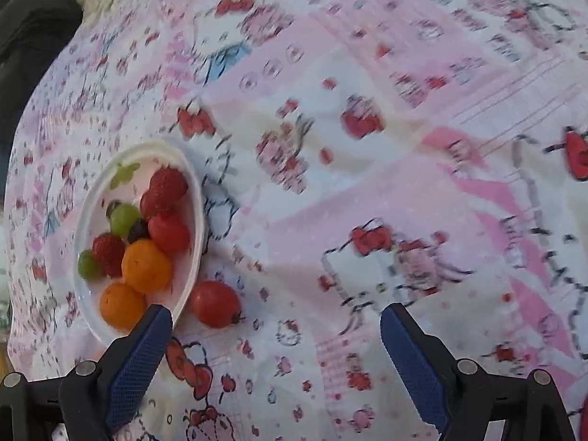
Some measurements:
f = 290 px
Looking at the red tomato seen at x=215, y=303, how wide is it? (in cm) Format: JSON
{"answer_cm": 3.5}
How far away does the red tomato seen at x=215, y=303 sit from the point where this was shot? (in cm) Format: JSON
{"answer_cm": 18.6}
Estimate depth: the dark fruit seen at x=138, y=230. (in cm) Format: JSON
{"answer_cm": 23.9}
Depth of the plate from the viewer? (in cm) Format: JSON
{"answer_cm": 25.8}
